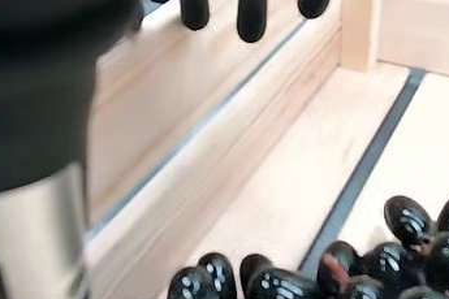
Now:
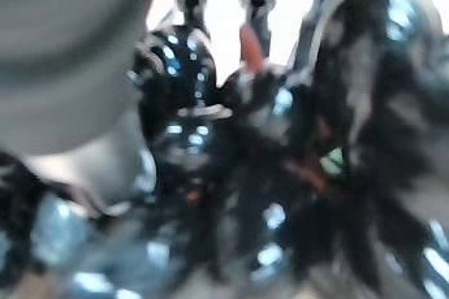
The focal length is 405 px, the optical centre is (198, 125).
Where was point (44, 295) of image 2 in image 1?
out of view
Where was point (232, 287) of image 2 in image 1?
out of view
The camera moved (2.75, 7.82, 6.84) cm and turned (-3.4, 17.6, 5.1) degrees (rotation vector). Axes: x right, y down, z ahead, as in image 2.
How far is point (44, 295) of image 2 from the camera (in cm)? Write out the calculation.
In image 1: out of view, so can't triangulate
Estimated depth ≈ 12.1 cm
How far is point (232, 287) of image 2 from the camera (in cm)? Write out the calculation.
In image 1: out of view, so can't triangulate
Estimated depth ≈ 11.3 cm
